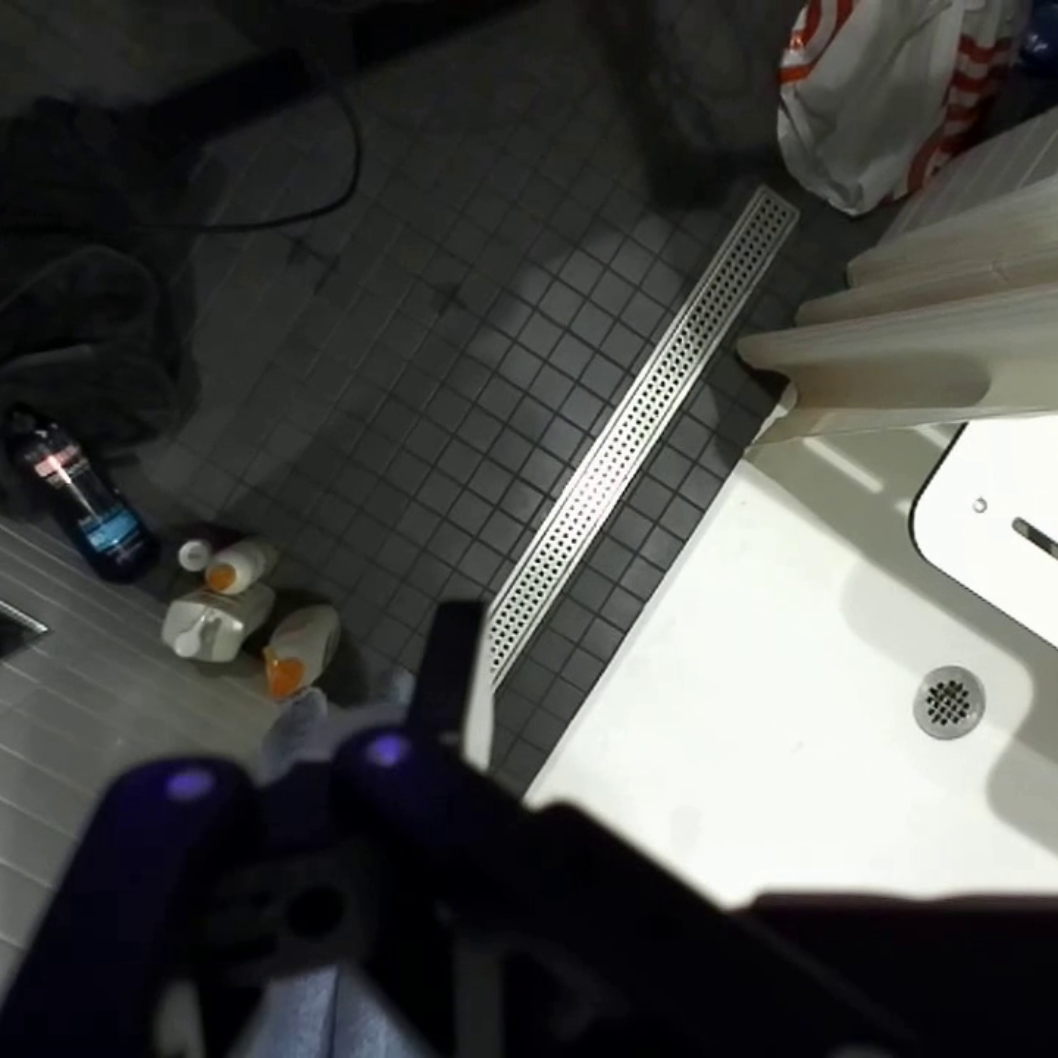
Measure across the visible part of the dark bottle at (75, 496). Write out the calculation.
Physical span ~ 24.6 cm
Edges: (11, 419), (141, 575)
Span in pixels = sqrt((141 - 11)**2 + (575 - 419)**2) = 203 px
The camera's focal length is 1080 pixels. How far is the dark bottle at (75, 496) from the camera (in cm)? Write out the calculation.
Depth = focal length * physical span / span in pixels = 1080 * 24.6 / 203 = 130.9 cm
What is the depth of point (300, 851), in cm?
10.9
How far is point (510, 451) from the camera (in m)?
1.51
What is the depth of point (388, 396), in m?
1.48
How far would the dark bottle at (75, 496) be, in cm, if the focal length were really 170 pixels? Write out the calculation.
Depth = focal length * physical span / span in pixels = 170 * 24.6 / 203 = 20.6 cm
